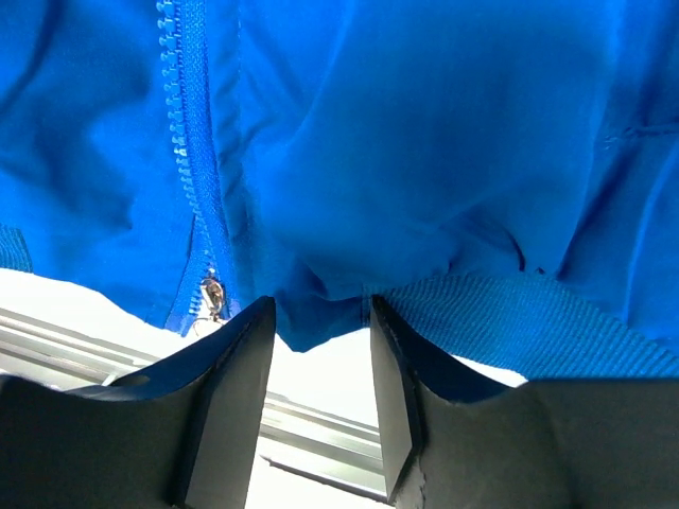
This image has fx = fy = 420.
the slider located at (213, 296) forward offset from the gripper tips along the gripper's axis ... 9 mm
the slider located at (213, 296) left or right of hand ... left
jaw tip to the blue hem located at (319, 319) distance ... 5 mm
